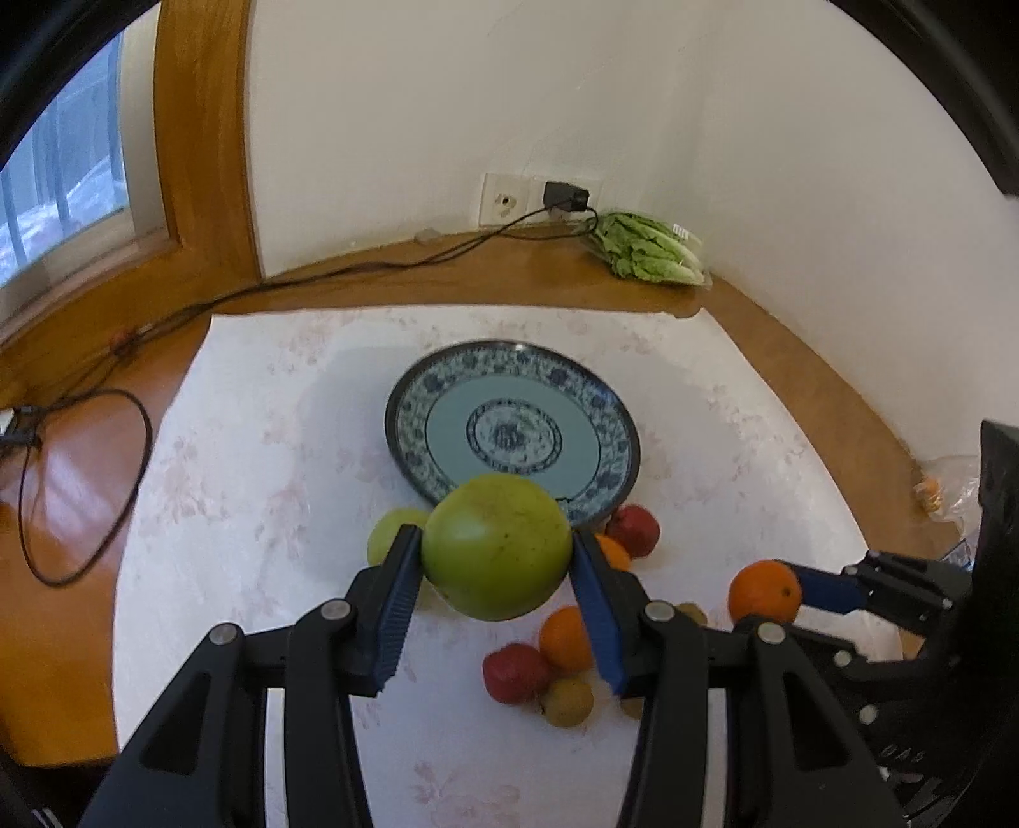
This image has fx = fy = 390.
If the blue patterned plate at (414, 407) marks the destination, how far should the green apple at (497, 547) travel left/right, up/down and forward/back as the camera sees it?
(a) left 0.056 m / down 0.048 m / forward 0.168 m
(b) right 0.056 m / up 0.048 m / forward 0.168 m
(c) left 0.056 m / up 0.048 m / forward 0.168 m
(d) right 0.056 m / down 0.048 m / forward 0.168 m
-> (c)
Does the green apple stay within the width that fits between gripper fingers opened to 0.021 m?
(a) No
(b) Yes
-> (a)
